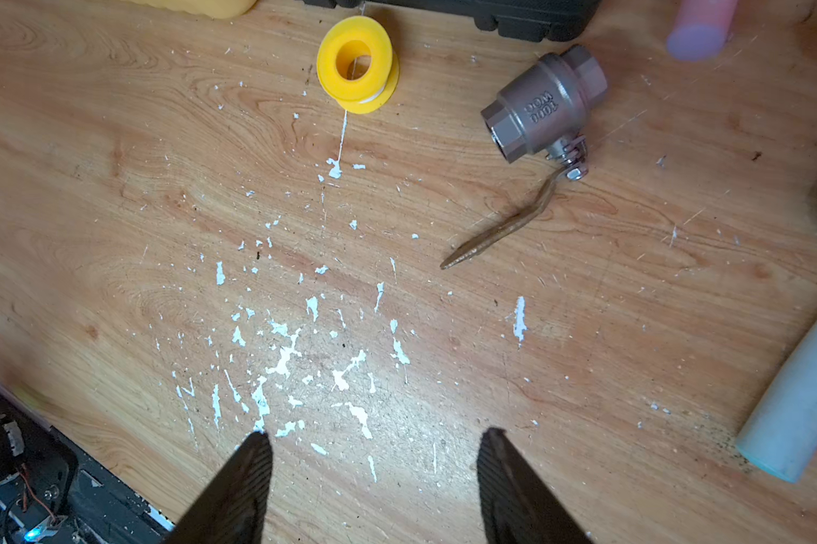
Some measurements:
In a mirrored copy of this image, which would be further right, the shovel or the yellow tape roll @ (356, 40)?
The yellow tape roll
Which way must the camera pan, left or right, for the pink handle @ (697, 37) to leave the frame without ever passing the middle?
Left
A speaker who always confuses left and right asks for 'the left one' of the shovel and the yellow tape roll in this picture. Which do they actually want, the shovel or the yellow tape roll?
The shovel
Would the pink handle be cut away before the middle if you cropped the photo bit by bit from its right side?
Yes
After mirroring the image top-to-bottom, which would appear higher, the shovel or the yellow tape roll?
The shovel
